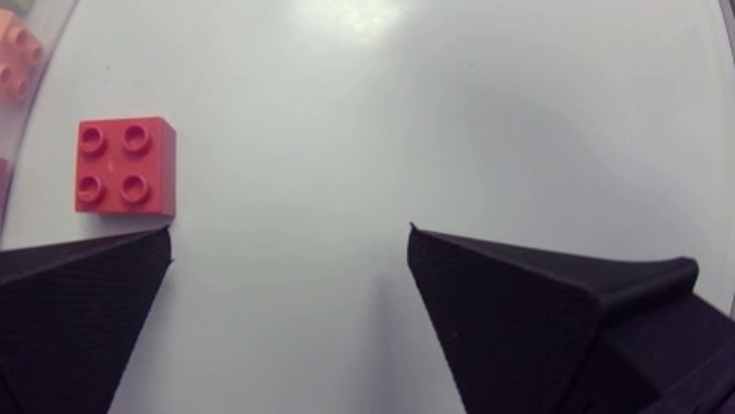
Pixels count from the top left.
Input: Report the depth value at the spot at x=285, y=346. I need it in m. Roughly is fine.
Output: 0.13
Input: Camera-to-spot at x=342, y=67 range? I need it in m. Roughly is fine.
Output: 0.14
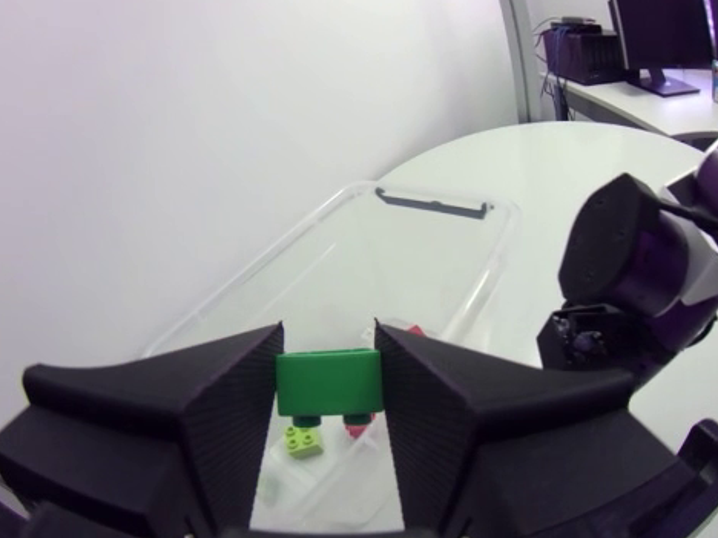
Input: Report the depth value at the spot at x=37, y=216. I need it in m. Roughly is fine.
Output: 0.31
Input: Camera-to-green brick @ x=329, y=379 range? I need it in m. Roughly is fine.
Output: 0.10
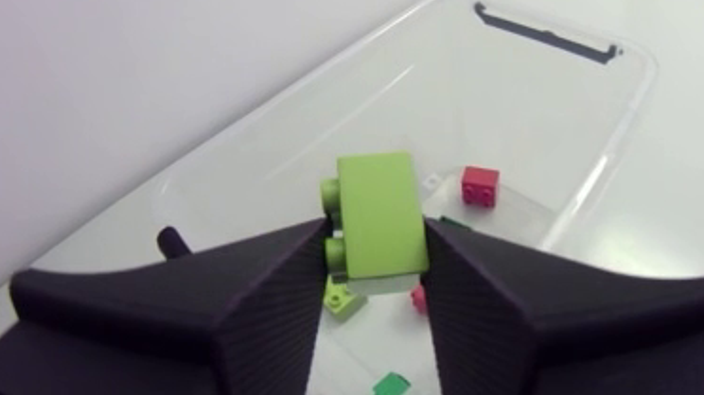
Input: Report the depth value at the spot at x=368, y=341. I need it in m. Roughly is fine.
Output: 0.33
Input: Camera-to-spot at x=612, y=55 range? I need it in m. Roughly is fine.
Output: 0.24
